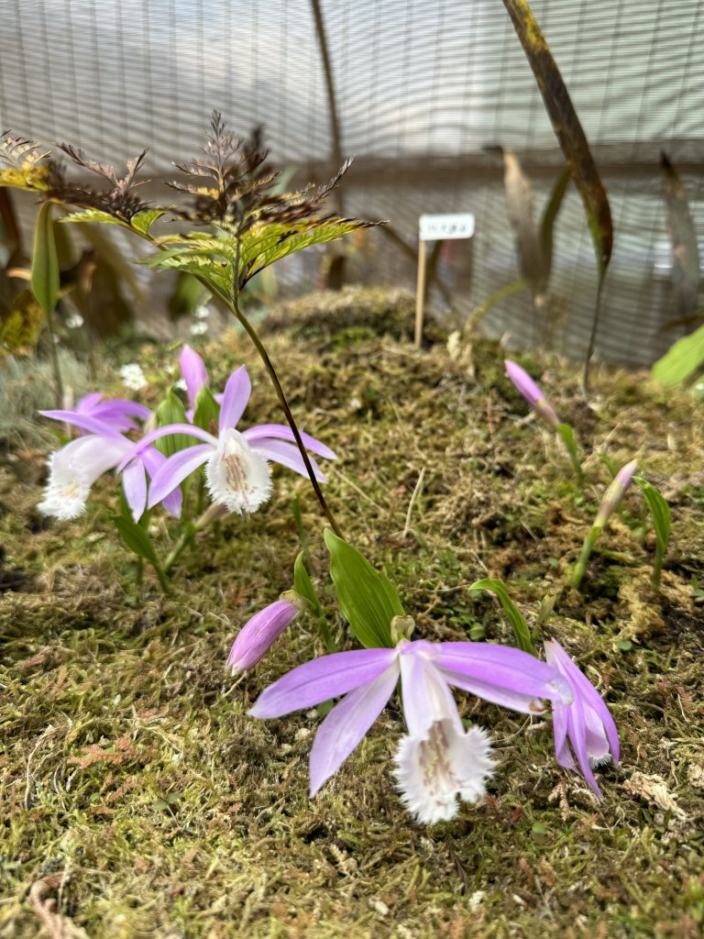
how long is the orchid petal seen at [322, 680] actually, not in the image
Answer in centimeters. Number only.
4.1
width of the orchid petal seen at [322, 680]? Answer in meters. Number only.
0.011
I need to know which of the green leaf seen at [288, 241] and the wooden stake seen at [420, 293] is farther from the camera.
wooden stake
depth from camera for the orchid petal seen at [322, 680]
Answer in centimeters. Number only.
19.6
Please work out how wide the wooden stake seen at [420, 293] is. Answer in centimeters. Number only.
0.5
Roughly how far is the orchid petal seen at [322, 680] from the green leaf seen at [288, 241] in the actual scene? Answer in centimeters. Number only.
12.0
